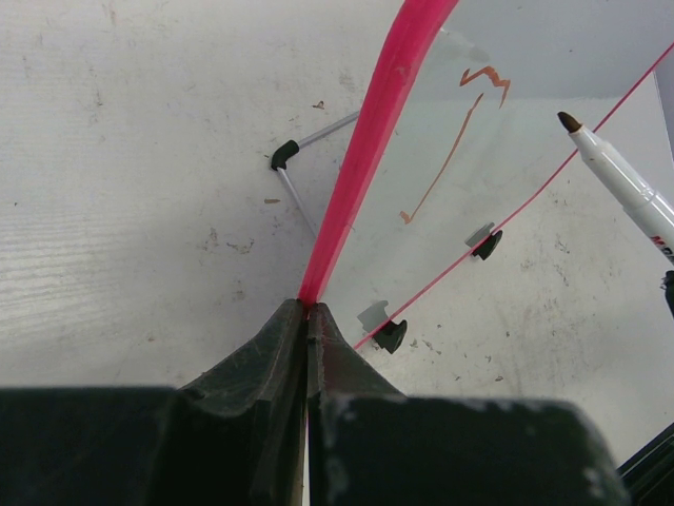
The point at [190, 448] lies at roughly 4.1 centimetres from the camera.
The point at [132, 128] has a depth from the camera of 27.9 centimetres.
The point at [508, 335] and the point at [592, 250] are 19.9 centimetres apart.
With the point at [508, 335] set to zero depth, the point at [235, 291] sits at -14.9 centimetres.
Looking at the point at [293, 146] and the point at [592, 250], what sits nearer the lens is the point at [293, 146].
